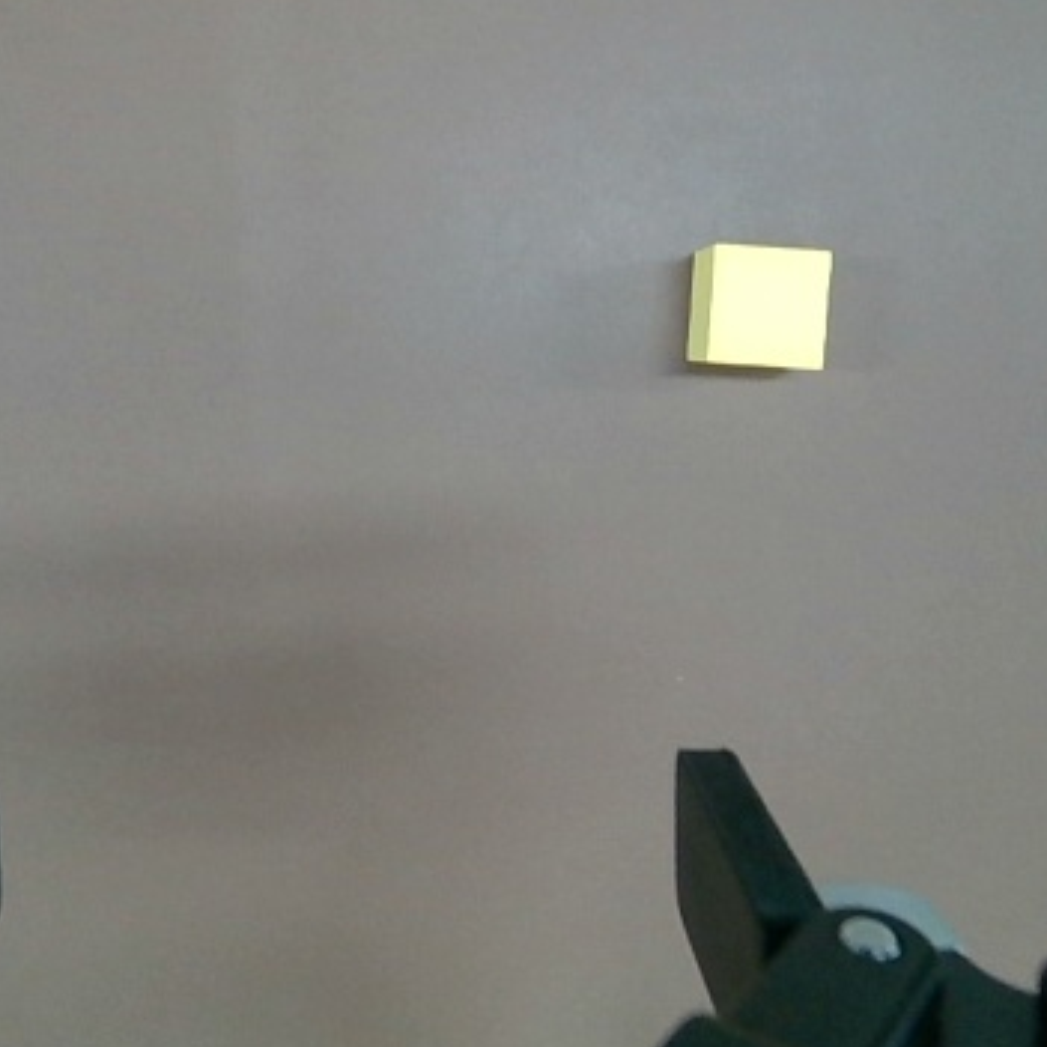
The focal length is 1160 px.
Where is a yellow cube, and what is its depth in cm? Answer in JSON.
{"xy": [759, 296], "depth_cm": 60.1}
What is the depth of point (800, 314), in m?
0.599
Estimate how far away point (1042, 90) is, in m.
0.645
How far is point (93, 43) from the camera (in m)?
0.678
